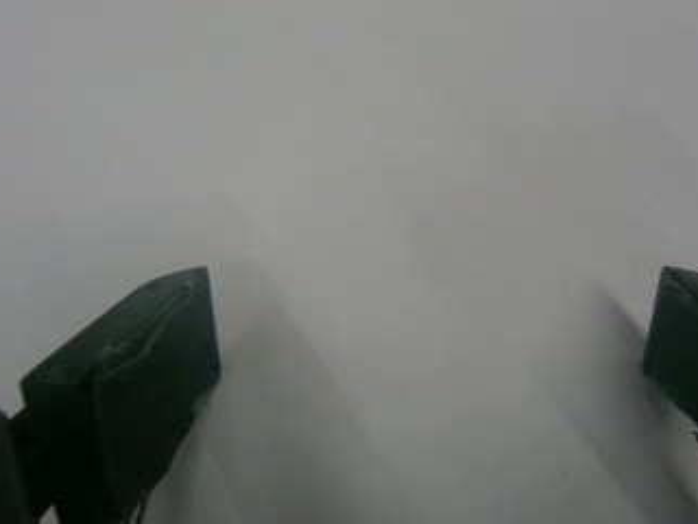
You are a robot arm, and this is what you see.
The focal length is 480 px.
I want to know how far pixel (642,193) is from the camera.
11.8 centimetres.
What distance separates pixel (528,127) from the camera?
13.0 centimetres.
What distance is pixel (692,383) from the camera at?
7.3 centimetres.
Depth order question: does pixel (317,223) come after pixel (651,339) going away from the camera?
Yes.
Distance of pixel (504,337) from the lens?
10.6 centimetres.
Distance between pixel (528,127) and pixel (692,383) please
8.1 centimetres.
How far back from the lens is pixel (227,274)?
11.7 centimetres.
